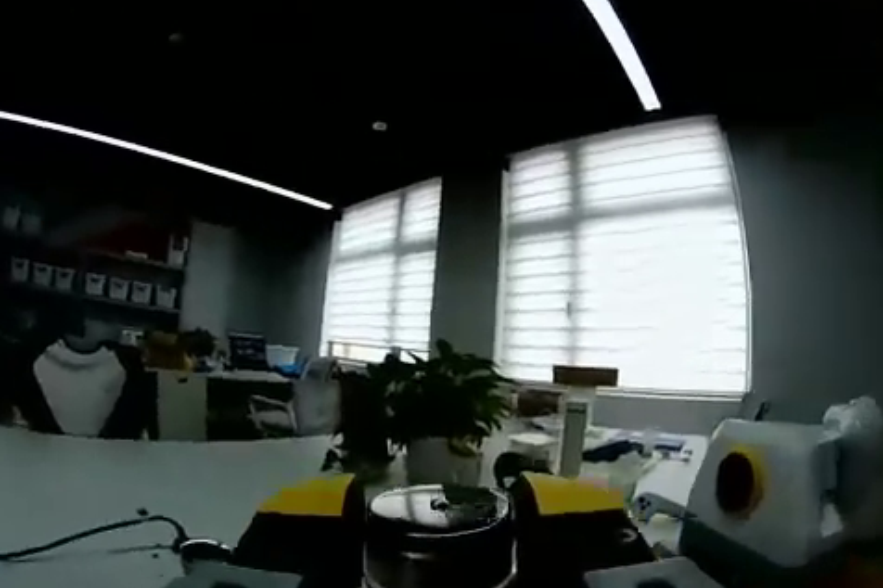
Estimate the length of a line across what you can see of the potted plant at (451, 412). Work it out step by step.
True size ≈ 30.5 cm
Edge pixels: (390, 419), (508, 407)
Size in the image = √((508 - 390)² + (419 - 407)²) = 119 px
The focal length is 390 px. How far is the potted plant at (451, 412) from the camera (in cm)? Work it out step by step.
Distance from the camera = focal length × true size / size in the image = 390 × 30.5 / 119 = 100.0 cm
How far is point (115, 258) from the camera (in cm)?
347.7
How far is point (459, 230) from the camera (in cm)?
311.8
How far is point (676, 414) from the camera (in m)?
1.843
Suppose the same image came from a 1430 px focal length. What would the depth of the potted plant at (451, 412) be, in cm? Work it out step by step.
Distance from the camera = focal length × true size / size in the image = 1430 × 30.5 / 119 = 366.5 cm
